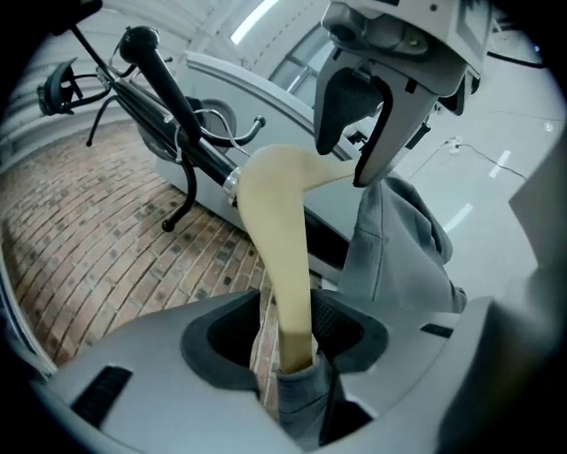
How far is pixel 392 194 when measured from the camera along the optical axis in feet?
0.52

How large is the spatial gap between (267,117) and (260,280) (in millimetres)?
616

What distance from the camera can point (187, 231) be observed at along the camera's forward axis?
49.4 cm

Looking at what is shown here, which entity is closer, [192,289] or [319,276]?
[192,289]

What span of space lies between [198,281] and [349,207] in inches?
23.99

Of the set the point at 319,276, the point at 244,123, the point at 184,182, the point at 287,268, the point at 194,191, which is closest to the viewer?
the point at 287,268

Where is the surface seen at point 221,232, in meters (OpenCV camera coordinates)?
(-0.302, 0.037, 0.599)

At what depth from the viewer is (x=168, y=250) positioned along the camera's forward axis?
0.40 meters

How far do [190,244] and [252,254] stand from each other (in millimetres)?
276

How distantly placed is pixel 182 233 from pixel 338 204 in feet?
2.06

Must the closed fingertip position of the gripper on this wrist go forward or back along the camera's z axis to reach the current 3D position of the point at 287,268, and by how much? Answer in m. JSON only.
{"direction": "back", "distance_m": 0.030}

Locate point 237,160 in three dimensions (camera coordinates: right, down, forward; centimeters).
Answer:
(-16.6, -22.8, 43.5)

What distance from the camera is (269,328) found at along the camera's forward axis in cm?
43.6

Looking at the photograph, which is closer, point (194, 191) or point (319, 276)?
point (194, 191)

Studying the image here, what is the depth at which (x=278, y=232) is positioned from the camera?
84 millimetres

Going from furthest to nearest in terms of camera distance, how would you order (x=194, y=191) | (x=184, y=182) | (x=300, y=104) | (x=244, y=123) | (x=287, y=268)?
1. (x=184, y=182)
2. (x=244, y=123)
3. (x=300, y=104)
4. (x=194, y=191)
5. (x=287, y=268)

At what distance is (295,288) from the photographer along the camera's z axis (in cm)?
7.8

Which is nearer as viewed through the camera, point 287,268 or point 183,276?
point 287,268

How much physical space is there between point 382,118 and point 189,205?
0.735ft

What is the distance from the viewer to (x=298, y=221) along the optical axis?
0.09 m

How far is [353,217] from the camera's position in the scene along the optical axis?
0.48 meters

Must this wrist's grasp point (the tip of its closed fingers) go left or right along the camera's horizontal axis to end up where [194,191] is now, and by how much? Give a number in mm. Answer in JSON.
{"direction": "left", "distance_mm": 127}

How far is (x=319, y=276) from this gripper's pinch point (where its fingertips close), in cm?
70.7

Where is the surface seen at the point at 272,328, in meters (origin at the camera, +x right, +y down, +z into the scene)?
(-0.048, 0.400, 0.441)

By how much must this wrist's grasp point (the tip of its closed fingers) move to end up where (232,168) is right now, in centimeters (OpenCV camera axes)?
(-6.6, -11.7, 2.7)

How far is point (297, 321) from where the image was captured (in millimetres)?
74

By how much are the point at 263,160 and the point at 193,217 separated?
0.62m
